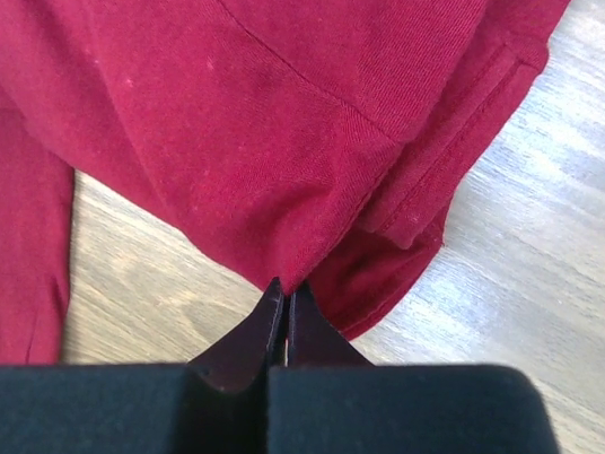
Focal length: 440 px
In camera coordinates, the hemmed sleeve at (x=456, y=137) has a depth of 13.4 cm.
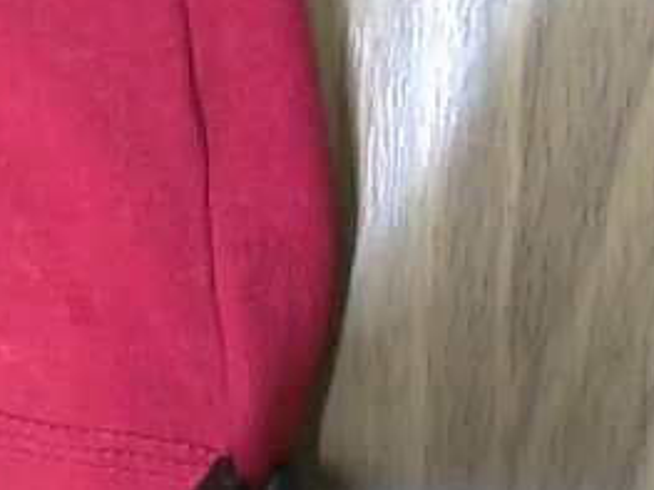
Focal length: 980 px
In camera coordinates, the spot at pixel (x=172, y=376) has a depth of 15.1 cm.
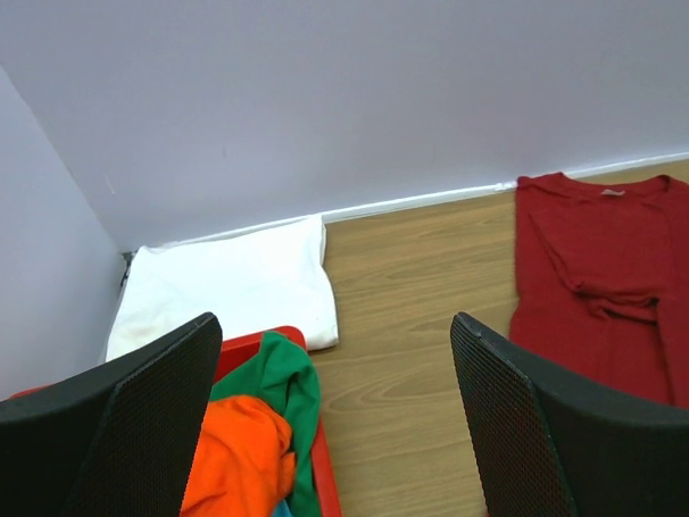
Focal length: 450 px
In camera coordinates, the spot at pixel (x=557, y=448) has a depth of 7.3 cm.
